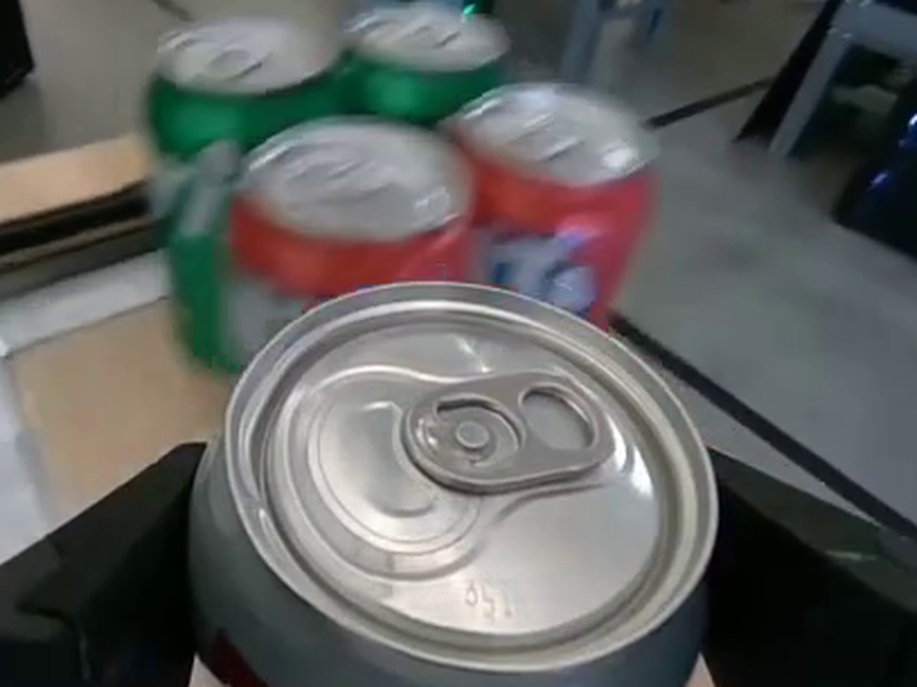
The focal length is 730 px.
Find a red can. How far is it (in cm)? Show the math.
Pixel: (352, 215)
Edge pixels: (233, 258), (466, 173)
Apparent size = √((466 - 233)² + (258 - 173)²) = 248 px
Real size ≈ 6.3 cm
Depth = focal length × real size / apparent size = 730 × 6.3 / 248 = 18.5 cm
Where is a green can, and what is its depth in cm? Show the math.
Pixel: (426, 50)
Edge pixels: (348, 60), (501, 68)
Apparent size = √((501 - 348)² + (68 - 60)²) = 153 px
Real size ≈ 5.2 cm
Depth = focal length × real size / apparent size = 730 × 5.2 / 153 = 24.8 cm
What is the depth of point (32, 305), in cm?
53.2
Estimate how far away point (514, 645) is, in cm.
6.9
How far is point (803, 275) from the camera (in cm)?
214.2
